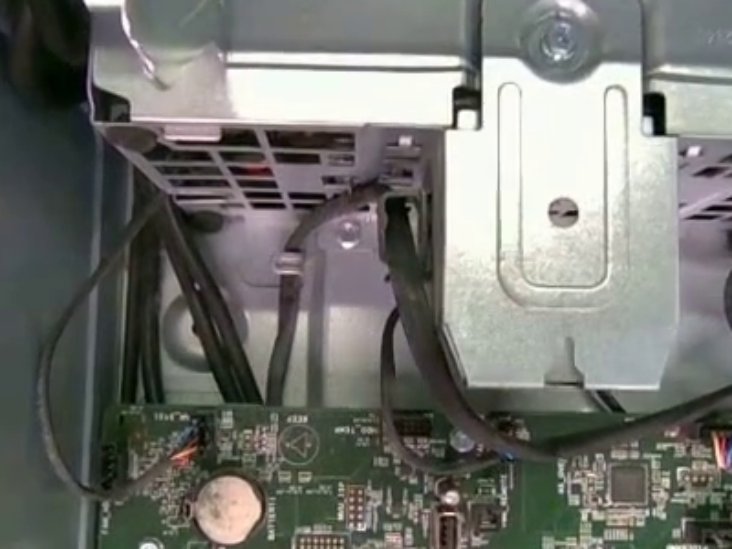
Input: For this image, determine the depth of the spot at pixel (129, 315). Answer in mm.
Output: It's about 239 millimetres away.
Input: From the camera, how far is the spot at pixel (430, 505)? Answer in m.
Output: I'd estimate 0.220 metres.
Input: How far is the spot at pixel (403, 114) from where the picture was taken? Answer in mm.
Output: It's about 153 millimetres away.
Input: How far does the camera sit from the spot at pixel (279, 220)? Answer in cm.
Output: Around 24.3 centimetres.
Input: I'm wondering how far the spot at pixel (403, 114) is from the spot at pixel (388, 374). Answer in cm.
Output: approx 10.2 centimetres
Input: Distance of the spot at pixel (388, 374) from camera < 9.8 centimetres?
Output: No.
